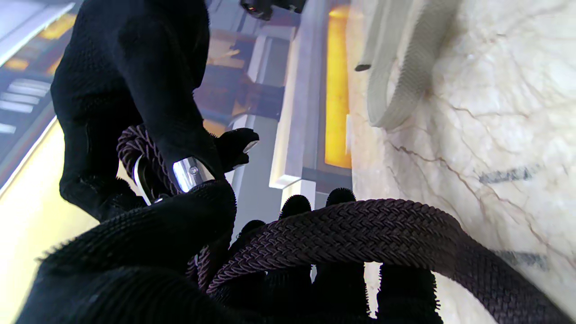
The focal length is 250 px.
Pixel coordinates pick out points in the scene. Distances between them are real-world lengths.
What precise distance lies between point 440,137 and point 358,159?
26.9 cm

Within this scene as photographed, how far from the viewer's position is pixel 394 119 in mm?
321

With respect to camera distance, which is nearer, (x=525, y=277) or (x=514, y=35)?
(x=525, y=277)

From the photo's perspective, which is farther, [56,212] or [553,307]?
[56,212]

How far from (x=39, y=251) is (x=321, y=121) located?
58.4cm

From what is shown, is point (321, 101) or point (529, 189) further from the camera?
point (321, 101)

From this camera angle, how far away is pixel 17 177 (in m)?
0.434

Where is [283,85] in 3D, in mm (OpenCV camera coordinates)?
(6, -222, 642)

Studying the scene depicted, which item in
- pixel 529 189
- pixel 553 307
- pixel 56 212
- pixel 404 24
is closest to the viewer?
pixel 553 307

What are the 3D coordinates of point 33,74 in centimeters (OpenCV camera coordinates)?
(-56.8, -21.9, 55.3)

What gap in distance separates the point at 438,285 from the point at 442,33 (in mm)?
249

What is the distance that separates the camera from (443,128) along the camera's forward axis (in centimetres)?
24.3

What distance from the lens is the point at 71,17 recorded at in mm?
676

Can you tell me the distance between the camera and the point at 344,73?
2.265 feet

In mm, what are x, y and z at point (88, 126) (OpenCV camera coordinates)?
(-99, -22, 124)

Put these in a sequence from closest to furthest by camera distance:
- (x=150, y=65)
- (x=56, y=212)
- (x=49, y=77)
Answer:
(x=150, y=65) < (x=56, y=212) < (x=49, y=77)

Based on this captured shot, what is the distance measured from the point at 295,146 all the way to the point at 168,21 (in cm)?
45.2

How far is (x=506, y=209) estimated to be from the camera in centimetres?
16.5

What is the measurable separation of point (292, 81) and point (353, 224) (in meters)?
0.619

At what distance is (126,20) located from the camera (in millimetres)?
99

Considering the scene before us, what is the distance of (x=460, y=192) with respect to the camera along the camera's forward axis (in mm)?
211

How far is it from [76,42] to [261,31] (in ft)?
2.363

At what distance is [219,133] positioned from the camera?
21.38 inches
